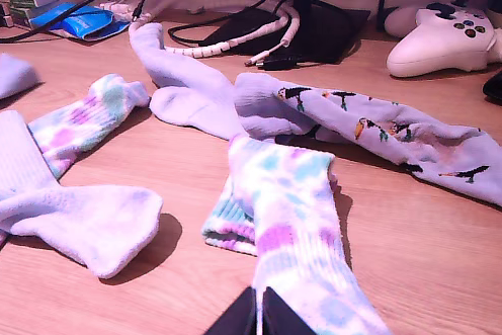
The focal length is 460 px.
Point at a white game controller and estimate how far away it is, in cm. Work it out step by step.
Location: (450, 37)
Opposite edges: (399, 42), (494, 34)
Span in the image = sqrt((494 - 399)^2 + (42 - 34)^2) = 95 px
Real span ≈ 9.4 cm
Depth = focal length * real span / span in the image = 460 * 9.4 / 95 = 45.5 cm
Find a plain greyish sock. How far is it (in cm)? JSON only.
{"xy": [194, 96], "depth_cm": 44.3}
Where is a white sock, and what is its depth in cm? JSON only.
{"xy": [5, 186], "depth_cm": 33.8}
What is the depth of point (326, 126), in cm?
35.0
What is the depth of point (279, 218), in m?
0.254
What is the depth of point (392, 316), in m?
0.246
